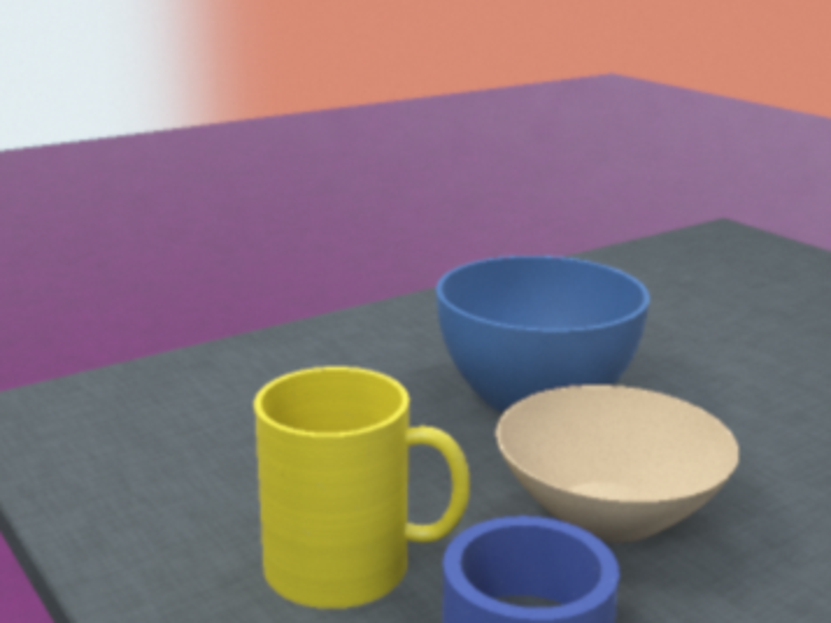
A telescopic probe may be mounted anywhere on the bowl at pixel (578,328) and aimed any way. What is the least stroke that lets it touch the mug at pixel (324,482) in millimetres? 152 mm
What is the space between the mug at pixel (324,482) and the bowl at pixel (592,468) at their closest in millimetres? 41 mm
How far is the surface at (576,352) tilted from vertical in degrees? 7°
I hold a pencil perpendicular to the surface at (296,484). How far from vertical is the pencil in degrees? 90°
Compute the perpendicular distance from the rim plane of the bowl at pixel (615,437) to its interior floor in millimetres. 54 mm
